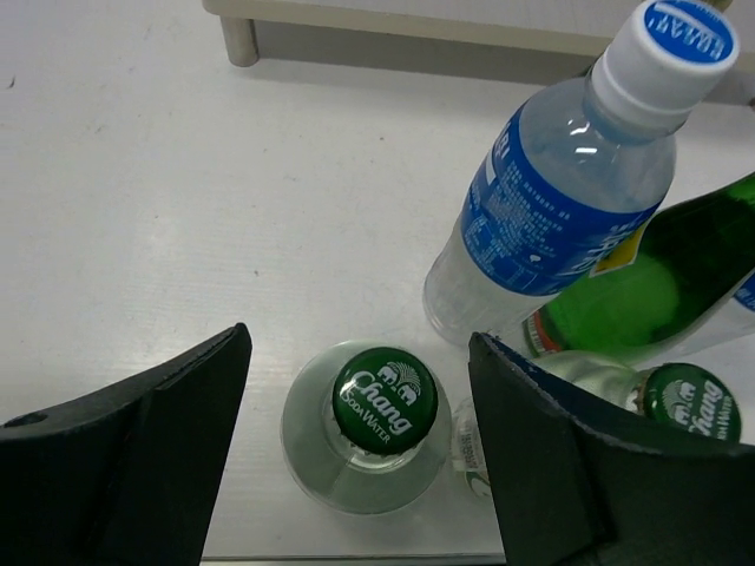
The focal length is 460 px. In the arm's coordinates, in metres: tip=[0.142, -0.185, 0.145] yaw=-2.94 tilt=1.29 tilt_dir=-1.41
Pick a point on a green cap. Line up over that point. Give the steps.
Green cap: at (383, 389)
Going straight down, the gripper lands at: (332, 406)
Gap right in the image ~ 0.005 m
Gap up in the image ~ -0.020 m (as if seen from straight overhead; perspective puts the point's pixel above the landing spot)
Image right, in the arm's axes = (cos(yaw), sin(yaw)) = (cos(-2.94), sin(-2.94)) = (-0.980, -0.200)
Image up, in the arm's axes = (-sin(yaw), cos(yaw)) = (0.200, -0.980)
Move = gap right * image right + gap up * image up = 0.005 * (-0.980, -0.200) + (-0.020) * (0.200, -0.980) = (-0.009, 0.019) m
Target = tip + move = (0.142, -0.185) + (-0.009, 0.019) = (0.133, -0.166) m
Length of the move = sqrt((-0.009)**2 + 0.019**2) = 0.021 m
Lined up already (within 0.02 m)? 0.021 >= 0.02, so no
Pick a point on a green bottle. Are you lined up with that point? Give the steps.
Green bottle: at (658, 285)
Going straight down, the gripper lands at: (332, 406)
Gap right in the image ~ 0.131 m
Gap up in the image ~ 0.037 m
Image right, in the arm's axes = (cos(yaw), sin(yaw)) = (cos(-2.94), sin(-2.94)) = (-0.980, -0.200)
Image up, in the arm's axes = (-sin(yaw), cos(yaw)) = (0.200, -0.980)
Move = gap right * image right + gap up * image up = 0.131 * (-0.980, -0.200) + 0.037 * (0.200, -0.980) = (-0.121, -0.062) m
Target = tip + move = (0.142, -0.185) + (-0.121, -0.062) = (0.021, -0.247) m
Length of the move = sqrt((-0.121)**2 + (-0.062)**2) = 0.136 m
Lined up (within 0.02 m)? 0.136 >= 0.02, so no
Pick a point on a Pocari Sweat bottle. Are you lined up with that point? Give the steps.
Pocari Sweat bottle: at (578, 170)
Going straight down, the gripper lands at: (332, 406)
Gap right in the image ~ 0.068 m
Gap up in the image ~ 0.052 m
Image right, in the arm's axes = (cos(yaw), sin(yaw)) = (cos(-2.94), sin(-2.94)) = (-0.980, -0.200)
Image up, in the arm's axes = (-sin(yaw), cos(yaw)) = (0.200, -0.980)
Move = gap right * image right + gap up * image up = 0.068 * (-0.980, -0.200) + 0.052 * (0.200, -0.980) = (-0.056, -0.065) m
Target = tip + move = (0.142, -0.185) + (-0.056, -0.065) = (0.086, -0.250) m
Length of the move = sqrt((-0.056)**2 + (-0.065)**2) = 0.086 m
Lined up (within 0.02 m)? 0.086 >= 0.02, so no
